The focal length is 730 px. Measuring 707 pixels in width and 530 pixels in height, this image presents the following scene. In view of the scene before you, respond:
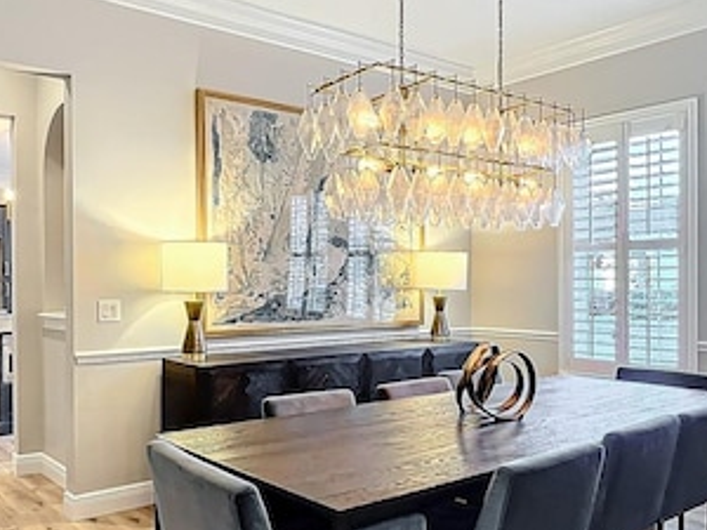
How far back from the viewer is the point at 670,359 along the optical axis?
4787 mm

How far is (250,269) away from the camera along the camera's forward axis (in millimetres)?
4700

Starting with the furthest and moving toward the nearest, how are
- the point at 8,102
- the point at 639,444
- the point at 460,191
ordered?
the point at 8,102
the point at 460,191
the point at 639,444

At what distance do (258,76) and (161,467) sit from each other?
10.7 feet

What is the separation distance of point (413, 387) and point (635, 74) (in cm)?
289

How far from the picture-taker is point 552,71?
5.57 meters

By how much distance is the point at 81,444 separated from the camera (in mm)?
3977

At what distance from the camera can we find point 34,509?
4.10 meters

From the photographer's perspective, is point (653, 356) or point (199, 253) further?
point (653, 356)

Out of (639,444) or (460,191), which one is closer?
(639,444)

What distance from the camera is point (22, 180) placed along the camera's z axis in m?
4.92

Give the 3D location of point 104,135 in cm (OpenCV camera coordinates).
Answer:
(-141, -73, 409)

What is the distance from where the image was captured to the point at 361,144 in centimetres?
297

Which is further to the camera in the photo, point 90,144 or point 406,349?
point 406,349

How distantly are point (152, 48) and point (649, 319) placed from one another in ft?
11.8

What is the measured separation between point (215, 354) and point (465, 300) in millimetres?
2530

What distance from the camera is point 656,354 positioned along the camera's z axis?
16.0 ft

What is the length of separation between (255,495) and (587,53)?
4.53 m

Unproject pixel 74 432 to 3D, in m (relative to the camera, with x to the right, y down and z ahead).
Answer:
(-1.55, 0.93, 3.95)

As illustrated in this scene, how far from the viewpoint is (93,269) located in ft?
13.3

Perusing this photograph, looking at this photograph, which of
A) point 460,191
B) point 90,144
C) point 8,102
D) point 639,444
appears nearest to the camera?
point 639,444

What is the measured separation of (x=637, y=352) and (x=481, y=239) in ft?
5.41

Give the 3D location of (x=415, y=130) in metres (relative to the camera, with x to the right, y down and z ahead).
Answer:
(0.24, -0.53, 2.93)
